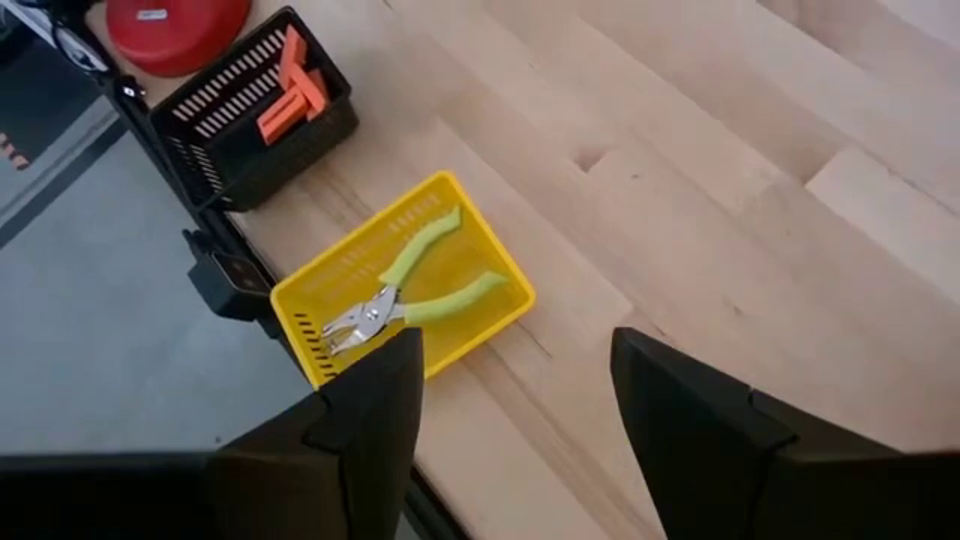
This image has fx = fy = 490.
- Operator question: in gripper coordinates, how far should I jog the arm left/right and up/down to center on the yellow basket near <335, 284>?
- left: 11.7 cm, down: 8.3 cm
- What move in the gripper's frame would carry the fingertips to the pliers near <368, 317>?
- left: 8.6 cm, down: 9.4 cm, forward: 20.5 cm
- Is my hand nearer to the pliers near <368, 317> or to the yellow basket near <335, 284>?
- the pliers
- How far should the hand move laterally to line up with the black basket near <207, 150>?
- left: 25.6 cm
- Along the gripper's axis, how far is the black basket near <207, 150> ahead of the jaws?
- 35.2 cm
